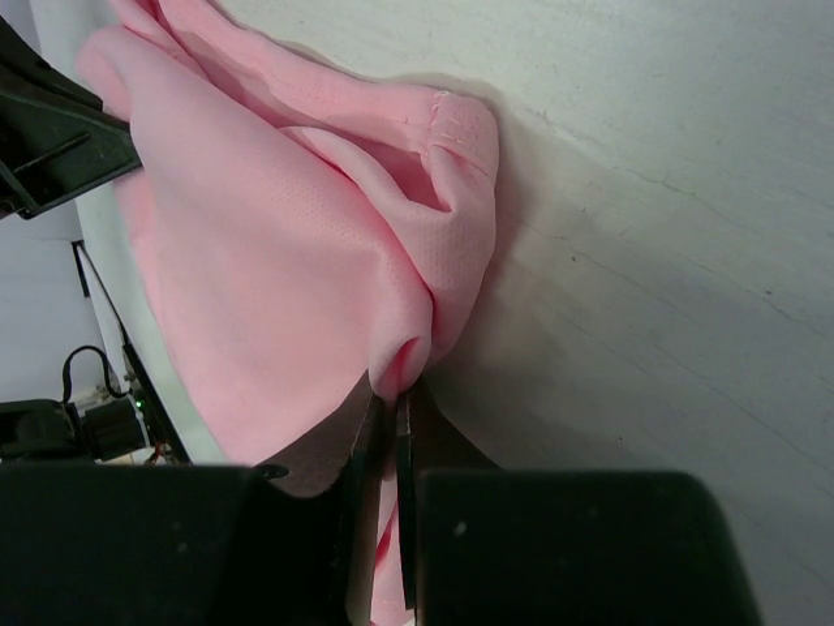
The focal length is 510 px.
How far is the pink cloth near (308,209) from the end effector fingertips in centimeters?
5.4
